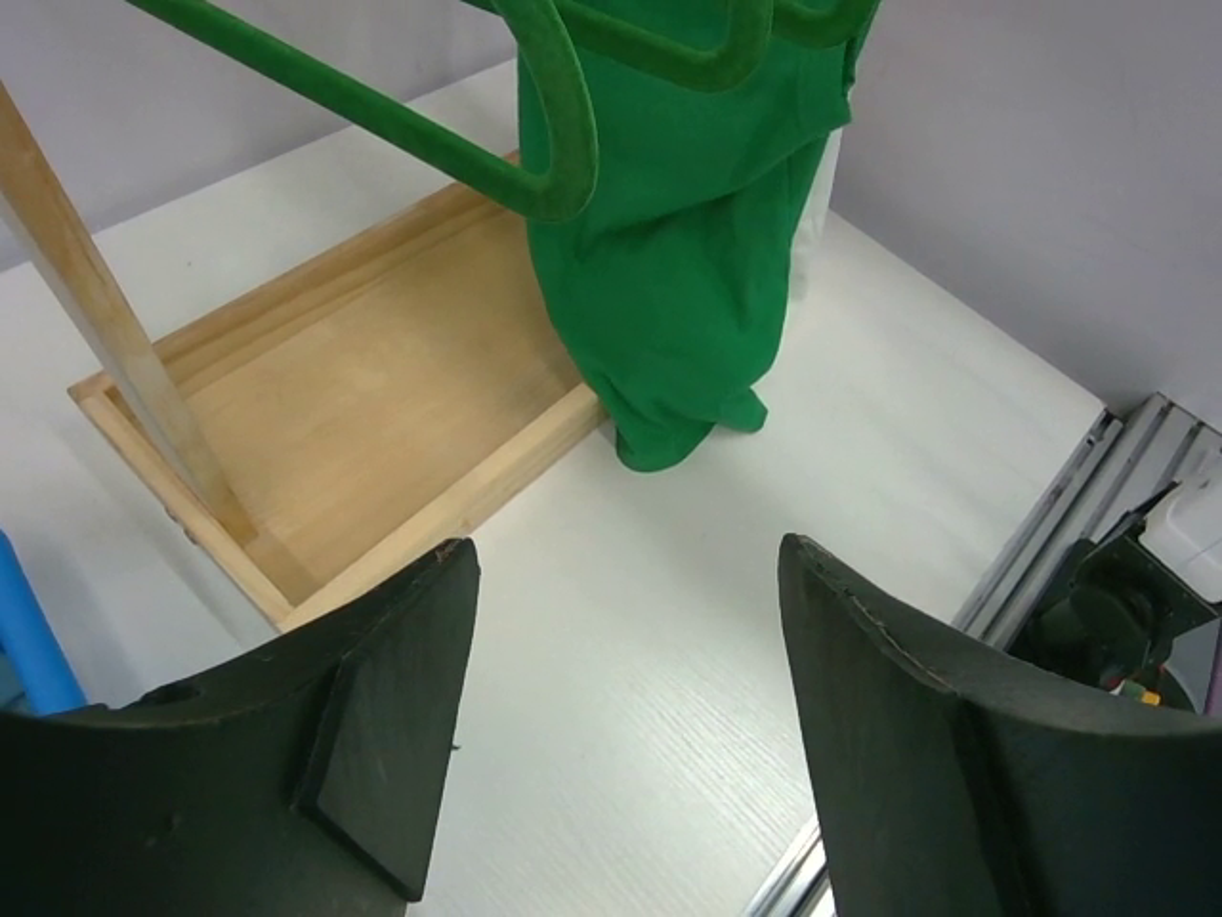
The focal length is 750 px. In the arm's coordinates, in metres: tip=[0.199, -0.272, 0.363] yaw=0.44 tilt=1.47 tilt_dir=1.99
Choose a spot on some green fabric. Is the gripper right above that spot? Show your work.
Green fabric: at (663, 281)
Where the gripper would land: (540, 822)
Offset right in the picture ≈ 0.060 m
Offset up in the picture ≈ 0.338 m
Picture right, in the arm's axes = (cos(yaw), sin(yaw)) = (cos(0.44), sin(0.44)) = (0.905, 0.426)
Picture up, in the arm's axes = (-sin(yaw), cos(yaw)) = (-0.426, 0.905)
Move = offset right × picture right + offset up × picture up = 0.060 × (0.905, 0.426) + 0.338 × (-0.426, 0.905) = (-0.090, 0.331) m
New position = tip + move = (0.199, -0.272) + (-0.090, 0.331) = (0.109, 0.059) m
Distance to move = √((-0.090)² + 0.331²) = 0.343 m
Lined up (within 0.02 m)? 0.343 ≥ 0.02, so no
